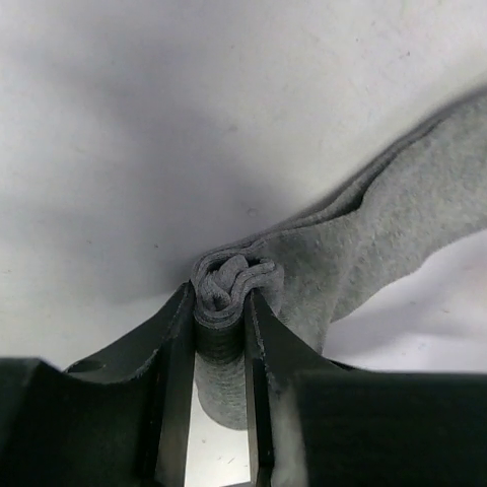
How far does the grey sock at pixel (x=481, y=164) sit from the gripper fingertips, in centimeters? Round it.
approx. 12 centimeters
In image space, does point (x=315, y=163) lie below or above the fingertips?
above
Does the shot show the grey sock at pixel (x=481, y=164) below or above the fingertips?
above
